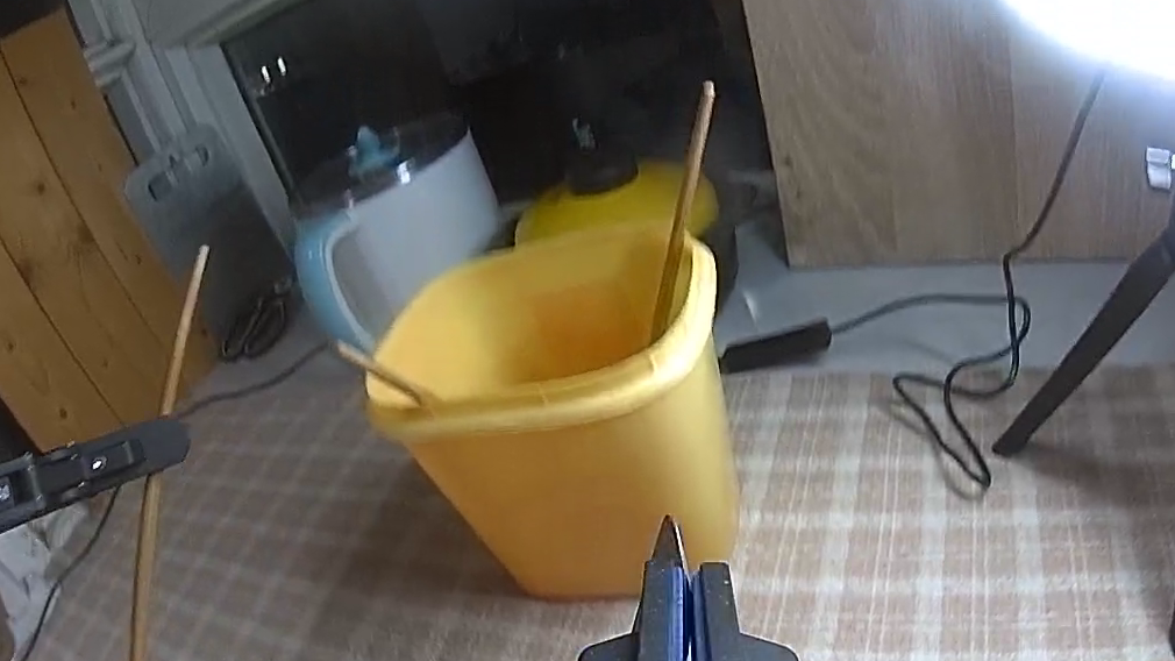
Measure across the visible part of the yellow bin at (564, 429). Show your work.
Actual size ≈ 17.4 cm
Opposite edges: (531, 243), (568, 599)
Size in the image = √((568 - 531)² + (599 - 243)²) = 358 px
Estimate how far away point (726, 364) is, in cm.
45.7
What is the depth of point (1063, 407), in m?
0.360
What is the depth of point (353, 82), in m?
0.658
